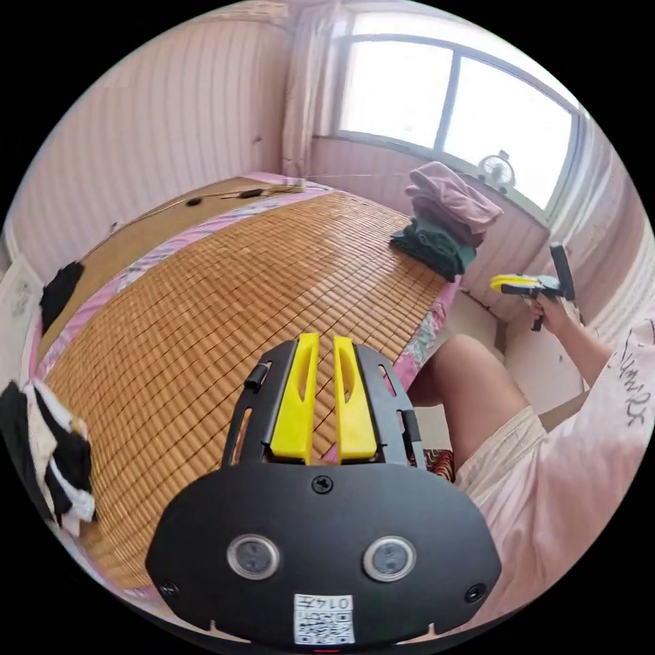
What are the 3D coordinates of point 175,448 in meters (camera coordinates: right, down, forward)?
(-0.273, 0.202, 0.237)

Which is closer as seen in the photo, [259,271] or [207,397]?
[207,397]

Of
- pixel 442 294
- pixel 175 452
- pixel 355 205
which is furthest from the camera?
pixel 355 205

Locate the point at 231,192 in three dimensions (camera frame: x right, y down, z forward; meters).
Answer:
(-0.630, -0.922, 0.943)

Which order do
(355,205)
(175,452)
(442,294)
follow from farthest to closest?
(355,205) > (442,294) > (175,452)

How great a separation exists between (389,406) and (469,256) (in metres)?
0.726

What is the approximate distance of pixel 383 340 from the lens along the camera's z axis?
1.341 ft

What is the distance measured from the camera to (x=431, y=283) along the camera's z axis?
0.562 m

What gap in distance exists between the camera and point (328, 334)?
402mm

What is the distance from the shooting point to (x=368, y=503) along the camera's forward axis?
0.133 feet

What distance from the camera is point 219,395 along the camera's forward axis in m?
0.308

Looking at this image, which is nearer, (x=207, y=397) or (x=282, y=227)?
(x=207, y=397)

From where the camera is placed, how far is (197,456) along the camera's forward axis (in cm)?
24.3

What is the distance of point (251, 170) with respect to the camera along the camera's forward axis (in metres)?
1.302

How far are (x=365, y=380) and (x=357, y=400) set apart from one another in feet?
0.041

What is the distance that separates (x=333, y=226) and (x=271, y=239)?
26.4cm

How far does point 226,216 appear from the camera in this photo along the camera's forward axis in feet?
2.365

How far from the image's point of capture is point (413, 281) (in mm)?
555

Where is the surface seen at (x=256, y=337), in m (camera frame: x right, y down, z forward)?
(-0.152, 0.006, 0.388)

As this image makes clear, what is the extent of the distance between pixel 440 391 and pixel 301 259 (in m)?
0.523

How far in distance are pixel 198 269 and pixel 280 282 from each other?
28.6 cm

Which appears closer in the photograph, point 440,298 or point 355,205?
point 440,298

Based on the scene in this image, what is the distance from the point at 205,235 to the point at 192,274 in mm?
264
